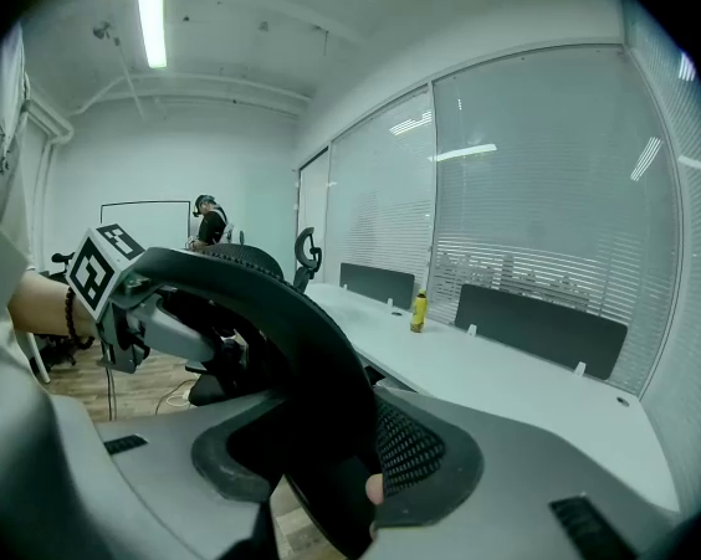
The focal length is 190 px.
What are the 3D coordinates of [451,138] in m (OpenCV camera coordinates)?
(0.650, -0.901, 0.980)

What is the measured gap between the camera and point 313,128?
237.4 cm

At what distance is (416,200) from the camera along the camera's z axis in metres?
1.232

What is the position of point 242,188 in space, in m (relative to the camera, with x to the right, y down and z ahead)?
(-1.683, -1.502, 2.584)

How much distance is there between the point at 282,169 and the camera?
285.1cm

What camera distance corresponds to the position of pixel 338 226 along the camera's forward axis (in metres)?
1.995

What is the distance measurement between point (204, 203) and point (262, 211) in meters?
0.972

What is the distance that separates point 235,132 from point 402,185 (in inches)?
118.59

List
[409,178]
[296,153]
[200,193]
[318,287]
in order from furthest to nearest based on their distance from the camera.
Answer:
[296,153]
[200,193]
[318,287]
[409,178]

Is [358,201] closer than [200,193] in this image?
Yes

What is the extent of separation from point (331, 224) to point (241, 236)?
156.7 cm

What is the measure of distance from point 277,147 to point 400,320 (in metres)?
3.384

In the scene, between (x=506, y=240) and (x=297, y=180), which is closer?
(x=506, y=240)

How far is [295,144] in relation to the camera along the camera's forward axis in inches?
113.43

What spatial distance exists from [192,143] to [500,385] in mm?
4205

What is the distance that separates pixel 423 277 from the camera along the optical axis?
3.988ft

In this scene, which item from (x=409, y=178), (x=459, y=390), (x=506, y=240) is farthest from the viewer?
(x=409, y=178)

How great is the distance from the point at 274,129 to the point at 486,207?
3.489 metres

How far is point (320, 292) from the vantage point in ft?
5.631

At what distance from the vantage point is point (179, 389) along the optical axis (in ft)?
3.761

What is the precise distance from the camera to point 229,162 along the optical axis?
94.45 inches

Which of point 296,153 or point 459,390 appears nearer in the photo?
point 459,390

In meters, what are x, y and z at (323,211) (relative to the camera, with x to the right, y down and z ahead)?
(-0.328, -0.865, 2.291)
